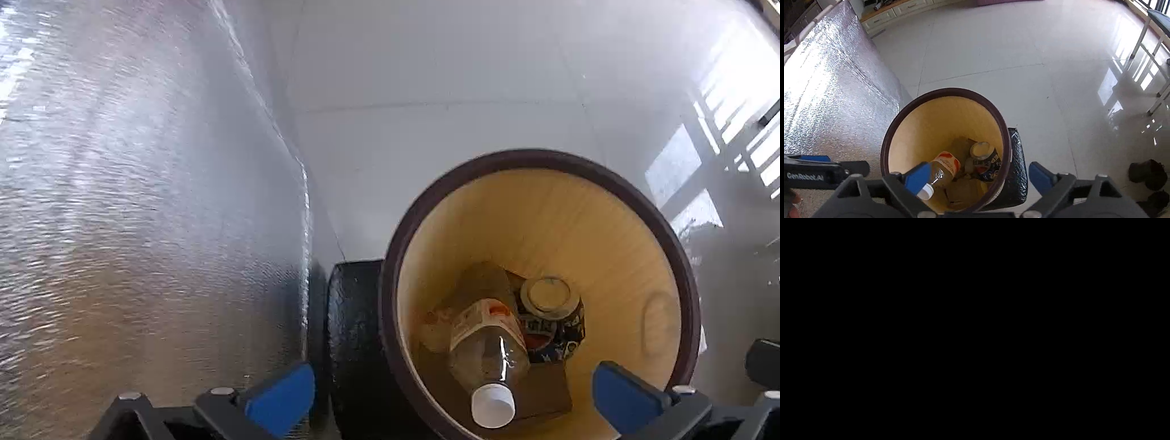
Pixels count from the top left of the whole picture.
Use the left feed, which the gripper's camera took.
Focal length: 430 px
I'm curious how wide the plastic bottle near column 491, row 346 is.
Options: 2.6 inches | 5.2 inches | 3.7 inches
2.6 inches
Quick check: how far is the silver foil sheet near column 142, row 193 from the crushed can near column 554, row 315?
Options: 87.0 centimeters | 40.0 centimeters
40.0 centimeters
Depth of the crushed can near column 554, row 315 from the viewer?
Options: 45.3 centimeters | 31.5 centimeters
45.3 centimeters
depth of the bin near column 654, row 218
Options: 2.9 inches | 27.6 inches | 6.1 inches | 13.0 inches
13.0 inches
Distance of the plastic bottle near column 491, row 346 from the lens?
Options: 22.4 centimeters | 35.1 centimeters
35.1 centimeters
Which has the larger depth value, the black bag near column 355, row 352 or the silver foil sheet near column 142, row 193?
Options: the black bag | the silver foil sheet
the black bag
